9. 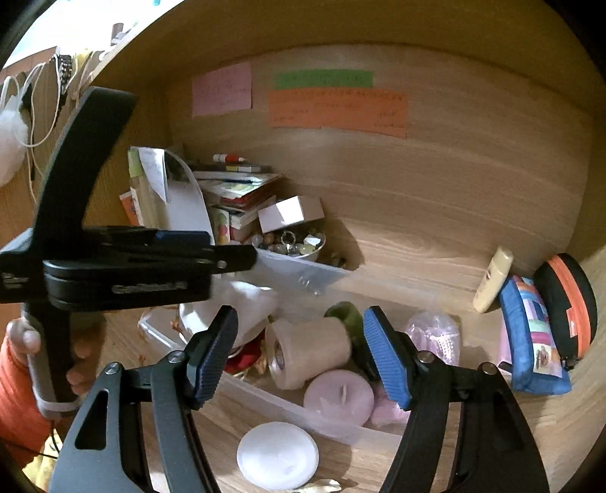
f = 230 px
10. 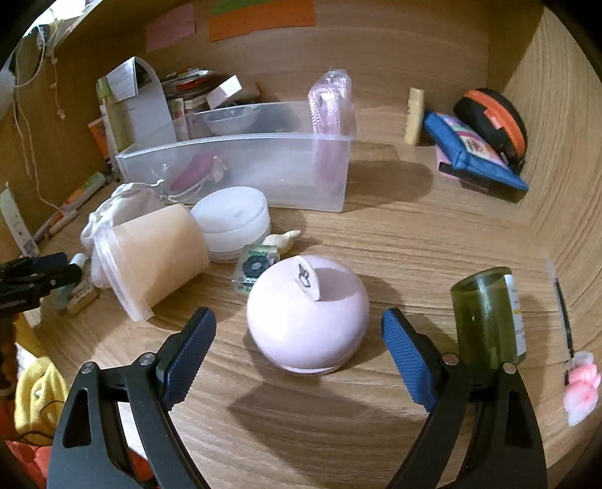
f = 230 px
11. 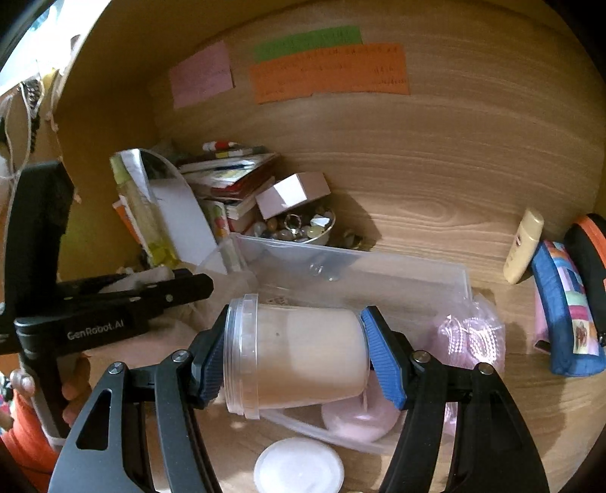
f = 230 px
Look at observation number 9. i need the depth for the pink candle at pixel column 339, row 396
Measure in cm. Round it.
~16 cm
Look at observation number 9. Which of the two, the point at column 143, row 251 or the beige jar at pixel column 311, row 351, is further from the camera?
the beige jar at pixel column 311, row 351
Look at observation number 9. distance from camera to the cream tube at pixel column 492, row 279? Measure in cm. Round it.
~24 cm
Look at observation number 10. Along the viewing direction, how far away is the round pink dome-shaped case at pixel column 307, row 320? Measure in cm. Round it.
~9 cm
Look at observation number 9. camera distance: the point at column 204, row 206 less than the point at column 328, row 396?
no
